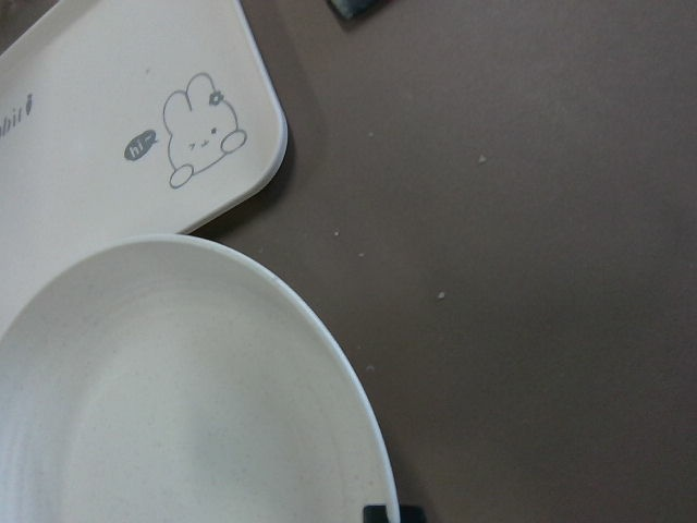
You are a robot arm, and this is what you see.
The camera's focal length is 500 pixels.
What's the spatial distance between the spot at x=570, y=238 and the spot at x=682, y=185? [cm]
I get 4.5 centimetres.
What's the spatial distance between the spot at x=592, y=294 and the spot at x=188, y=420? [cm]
I get 17.2 centimetres.
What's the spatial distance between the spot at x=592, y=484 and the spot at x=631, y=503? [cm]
I get 1.4 centimetres.
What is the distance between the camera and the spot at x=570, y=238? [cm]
Roughly 21.1 centimetres from the viewpoint.
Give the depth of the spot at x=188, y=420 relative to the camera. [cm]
I'd estimate 20.5 centimetres.
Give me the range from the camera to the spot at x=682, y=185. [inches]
7.8 inches from the camera.
